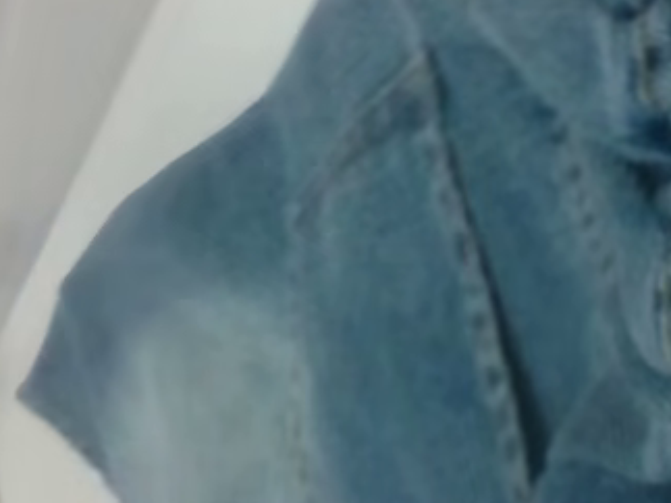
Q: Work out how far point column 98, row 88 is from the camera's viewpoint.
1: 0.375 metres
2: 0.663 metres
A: 2
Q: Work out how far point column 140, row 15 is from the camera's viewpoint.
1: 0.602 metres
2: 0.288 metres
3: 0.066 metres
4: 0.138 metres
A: 1
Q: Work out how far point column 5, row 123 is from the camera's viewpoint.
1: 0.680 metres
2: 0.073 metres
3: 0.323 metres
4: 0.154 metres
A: 1
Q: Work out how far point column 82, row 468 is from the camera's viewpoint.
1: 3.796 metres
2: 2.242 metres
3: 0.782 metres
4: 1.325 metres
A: 3
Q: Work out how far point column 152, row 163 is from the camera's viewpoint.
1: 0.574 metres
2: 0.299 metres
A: 1
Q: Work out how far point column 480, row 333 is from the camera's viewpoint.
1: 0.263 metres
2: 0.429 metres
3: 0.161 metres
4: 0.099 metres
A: 1
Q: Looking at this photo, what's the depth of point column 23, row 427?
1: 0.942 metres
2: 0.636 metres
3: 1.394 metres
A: 1
